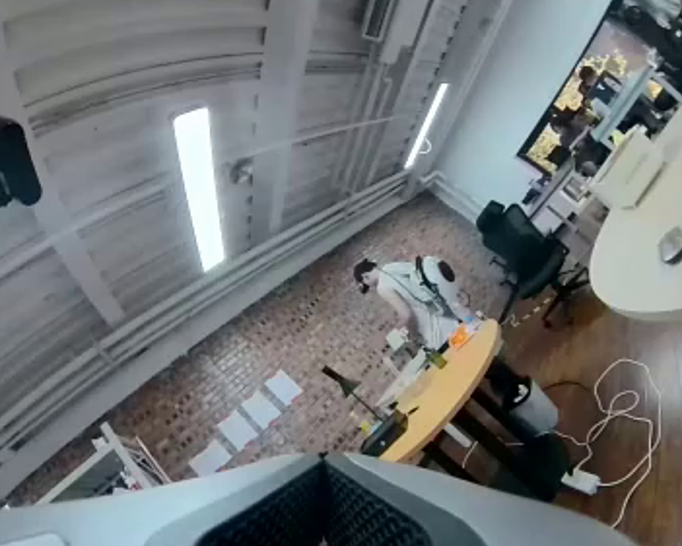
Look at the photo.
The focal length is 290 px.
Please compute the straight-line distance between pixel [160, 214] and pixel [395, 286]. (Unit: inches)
approx. 74.0 in

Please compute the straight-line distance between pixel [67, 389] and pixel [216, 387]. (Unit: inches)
approx. 51.3 in

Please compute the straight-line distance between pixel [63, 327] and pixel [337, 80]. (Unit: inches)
approx. 130.7 in

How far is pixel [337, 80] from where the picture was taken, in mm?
approx. 2699 mm

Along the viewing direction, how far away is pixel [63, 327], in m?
approx. 1.799 m

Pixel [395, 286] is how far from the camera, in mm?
approx. 2130 mm

